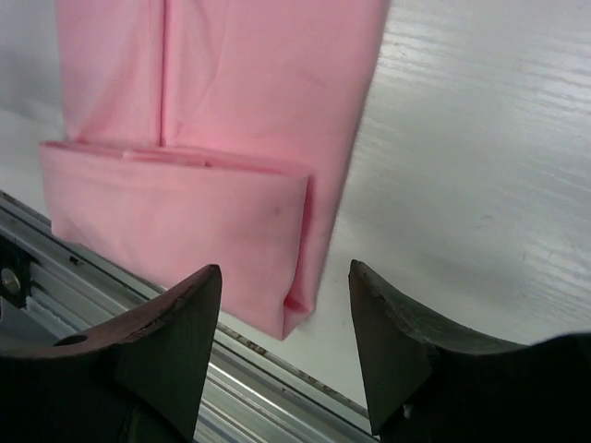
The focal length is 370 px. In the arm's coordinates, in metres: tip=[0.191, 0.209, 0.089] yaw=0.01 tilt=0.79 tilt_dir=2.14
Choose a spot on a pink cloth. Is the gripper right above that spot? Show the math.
Pink cloth: at (212, 111)
Where the gripper would land: (343, 234)
Error right in the picture: about -0.078 m
Error up in the picture: about 0.070 m
Picture right, in the arm's axes = (cos(yaw), sin(yaw)) = (cos(0.01), sin(0.01)) = (1.000, 0.010)
Picture up, in the arm's axes = (-sin(yaw), cos(yaw)) = (-0.010, 1.000)
Move = error right * picture right + error up * picture up = -0.078 * (1.000, 0.010) + 0.070 * (-0.010, 1.000) = (-0.079, 0.069) m
Goal = tip + move = (0.191, 0.209) + (-0.079, 0.069) = (0.112, 0.278) m
Distance to move = sqrt((-0.079)^2 + 0.069^2) = 0.105 m
Lined up (within 0.02 m)? 0.105 >= 0.02, so no
